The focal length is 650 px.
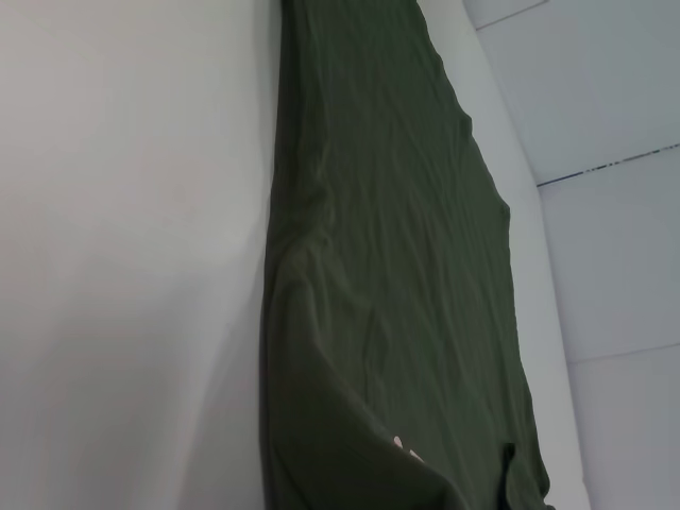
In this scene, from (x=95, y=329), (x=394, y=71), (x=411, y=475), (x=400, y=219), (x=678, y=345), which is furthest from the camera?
(x=678, y=345)

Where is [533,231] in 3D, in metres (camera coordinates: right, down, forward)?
(0.331, -0.047, 1.071)

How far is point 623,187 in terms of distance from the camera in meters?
1.171

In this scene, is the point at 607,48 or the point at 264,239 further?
the point at 607,48

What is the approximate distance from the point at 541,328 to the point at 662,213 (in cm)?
37.9

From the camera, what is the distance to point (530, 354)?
2.542 ft

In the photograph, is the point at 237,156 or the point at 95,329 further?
the point at 237,156

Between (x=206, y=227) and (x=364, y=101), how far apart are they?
0.232 metres

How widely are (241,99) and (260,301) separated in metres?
0.092

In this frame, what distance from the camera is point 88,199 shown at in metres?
0.188

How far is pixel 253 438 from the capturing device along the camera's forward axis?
0.232m

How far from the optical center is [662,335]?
99.5 cm

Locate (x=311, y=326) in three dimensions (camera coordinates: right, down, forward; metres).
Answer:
(-0.008, 0.027, 0.254)

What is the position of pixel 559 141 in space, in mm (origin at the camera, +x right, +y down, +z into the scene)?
(404, -210, 1164)

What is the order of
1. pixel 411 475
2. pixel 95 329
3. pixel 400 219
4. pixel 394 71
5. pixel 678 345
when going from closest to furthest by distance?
pixel 95 329 → pixel 411 475 → pixel 400 219 → pixel 394 71 → pixel 678 345

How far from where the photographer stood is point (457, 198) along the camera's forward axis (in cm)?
61.8

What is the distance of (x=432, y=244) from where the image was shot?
49.9cm

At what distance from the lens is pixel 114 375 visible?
0.591 ft

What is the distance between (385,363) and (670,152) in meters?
1.012

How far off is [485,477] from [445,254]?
6.82 inches

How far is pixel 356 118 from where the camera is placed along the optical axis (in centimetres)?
41.3

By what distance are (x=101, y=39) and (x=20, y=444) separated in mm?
129

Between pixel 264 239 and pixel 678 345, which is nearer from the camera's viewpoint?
pixel 264 239
